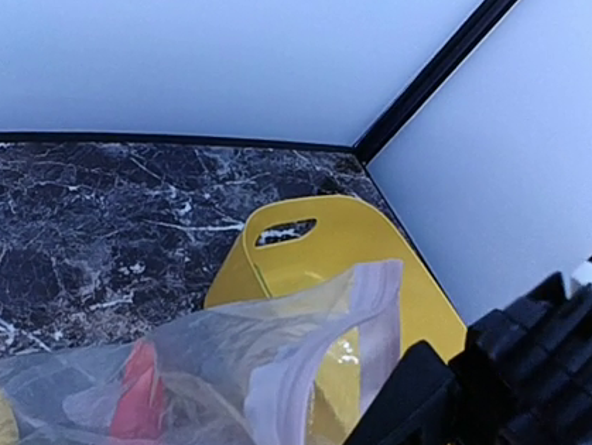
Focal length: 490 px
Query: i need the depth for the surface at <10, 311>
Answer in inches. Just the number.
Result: 13.6
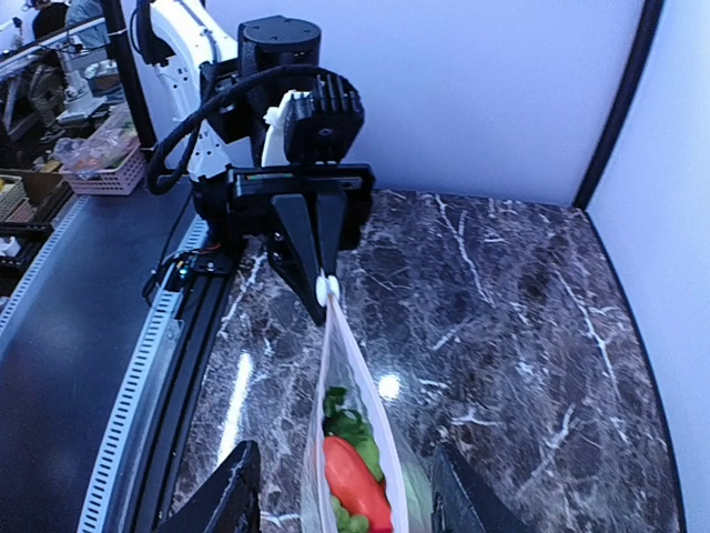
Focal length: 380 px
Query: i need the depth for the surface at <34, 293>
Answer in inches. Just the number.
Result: 22.9
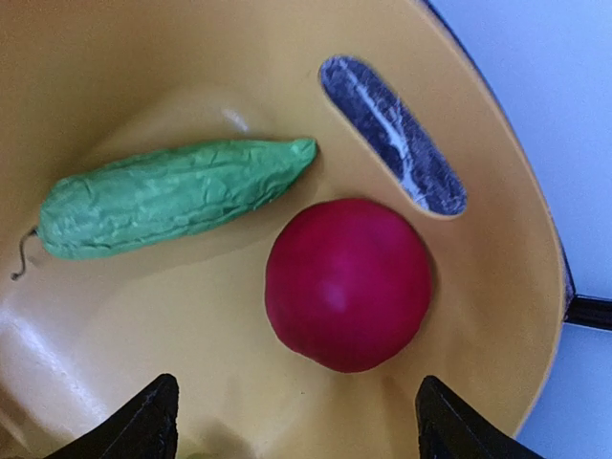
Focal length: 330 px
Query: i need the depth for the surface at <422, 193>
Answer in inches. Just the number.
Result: 5.2
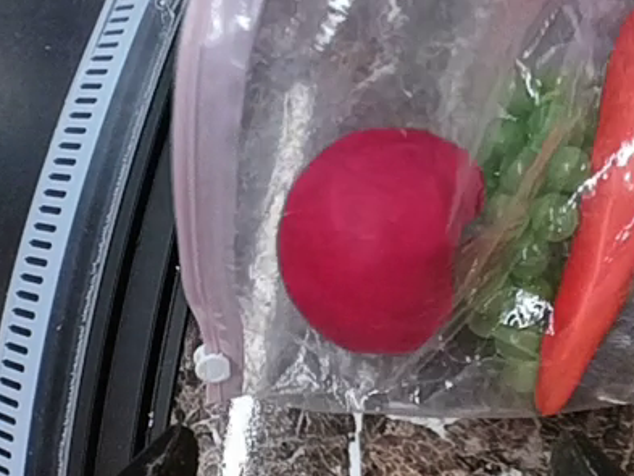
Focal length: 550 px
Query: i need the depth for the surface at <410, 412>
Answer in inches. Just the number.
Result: 9.8
